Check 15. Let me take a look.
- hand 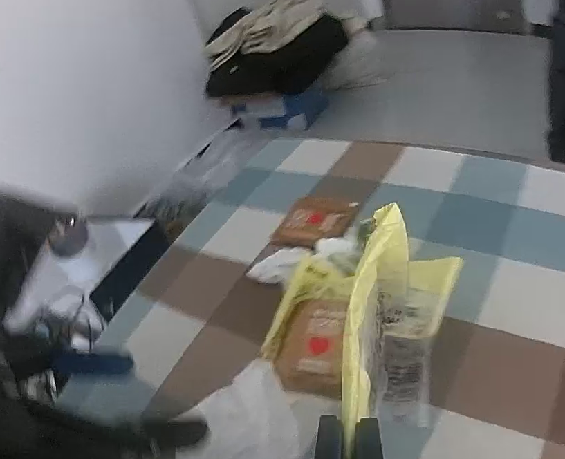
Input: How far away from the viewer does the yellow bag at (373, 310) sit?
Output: Roughly 14.8 centimetres
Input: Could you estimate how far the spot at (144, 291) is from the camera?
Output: Roughly 37.8 centimetres
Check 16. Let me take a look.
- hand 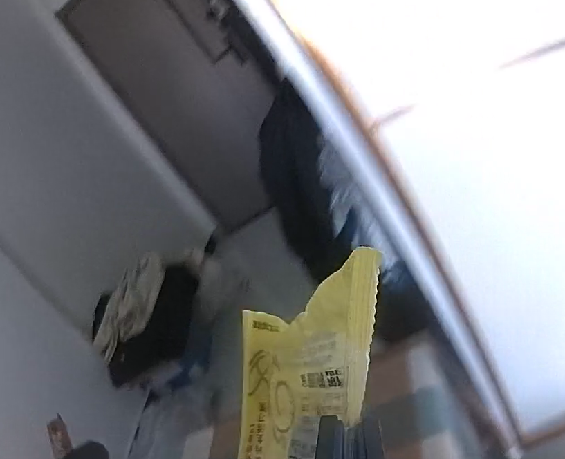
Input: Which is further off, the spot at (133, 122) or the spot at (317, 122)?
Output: The spot at (133, 122)
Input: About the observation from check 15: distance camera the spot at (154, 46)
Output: Roughly 124.0 centimetres
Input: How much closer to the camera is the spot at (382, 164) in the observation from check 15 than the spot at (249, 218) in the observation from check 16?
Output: 248.0 centimetres
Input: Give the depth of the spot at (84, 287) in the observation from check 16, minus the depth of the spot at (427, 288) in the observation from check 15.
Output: 145.5 centimetres
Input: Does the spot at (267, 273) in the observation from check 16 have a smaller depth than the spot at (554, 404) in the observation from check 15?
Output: Nope
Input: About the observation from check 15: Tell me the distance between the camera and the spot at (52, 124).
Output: Roughly 102.3 centimetres
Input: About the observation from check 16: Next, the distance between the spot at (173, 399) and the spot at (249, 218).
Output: Roughly 166.5 centimetres
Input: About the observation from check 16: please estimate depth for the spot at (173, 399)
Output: Roughly 136.8 centimetres
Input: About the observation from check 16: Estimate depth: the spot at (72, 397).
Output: Roughly 131.9 centimetres
